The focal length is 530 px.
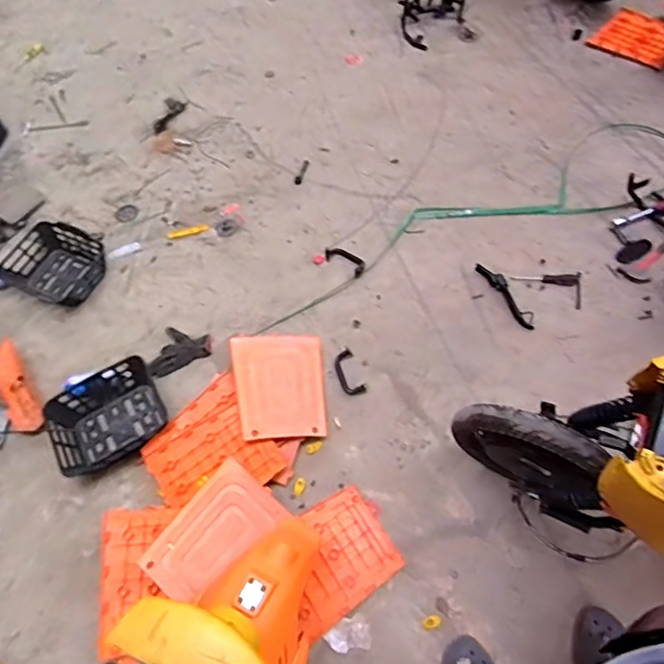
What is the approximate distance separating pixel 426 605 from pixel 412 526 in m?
0.179

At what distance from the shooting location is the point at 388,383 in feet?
5.065

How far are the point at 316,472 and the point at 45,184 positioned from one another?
1561mm

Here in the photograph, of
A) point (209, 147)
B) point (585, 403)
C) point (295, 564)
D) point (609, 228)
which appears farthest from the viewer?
point (209, 147)

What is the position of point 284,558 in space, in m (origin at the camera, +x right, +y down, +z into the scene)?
(-0.090, 0.429, 0.997)

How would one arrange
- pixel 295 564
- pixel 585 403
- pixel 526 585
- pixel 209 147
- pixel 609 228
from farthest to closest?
pixel 209 147 > pixel 609 228 > pixel 585 403 > pixel 526 585 > pixel 295 564

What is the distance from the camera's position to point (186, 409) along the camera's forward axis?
4.863ft

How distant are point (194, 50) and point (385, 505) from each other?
2185mm

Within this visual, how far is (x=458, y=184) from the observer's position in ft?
6.366

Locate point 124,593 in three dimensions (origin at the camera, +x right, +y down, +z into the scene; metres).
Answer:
(-0.485, 0.610, 1.226)

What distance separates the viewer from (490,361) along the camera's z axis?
1568 mm

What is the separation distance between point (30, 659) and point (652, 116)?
2.741 meters

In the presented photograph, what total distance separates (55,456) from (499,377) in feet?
4.181

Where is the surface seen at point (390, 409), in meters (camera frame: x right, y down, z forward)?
(0.168, 0.220, 1.498)

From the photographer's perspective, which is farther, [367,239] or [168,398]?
[367,239]

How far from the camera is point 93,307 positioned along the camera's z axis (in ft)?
5.788

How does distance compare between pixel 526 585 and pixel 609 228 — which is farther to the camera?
pixel 609 228

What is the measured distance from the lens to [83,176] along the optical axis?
2.064m

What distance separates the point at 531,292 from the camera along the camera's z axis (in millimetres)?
1669

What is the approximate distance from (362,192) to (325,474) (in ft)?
3.491

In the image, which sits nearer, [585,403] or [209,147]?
[585,403]

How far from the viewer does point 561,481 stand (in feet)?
3.730

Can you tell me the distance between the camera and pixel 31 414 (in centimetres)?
158.0
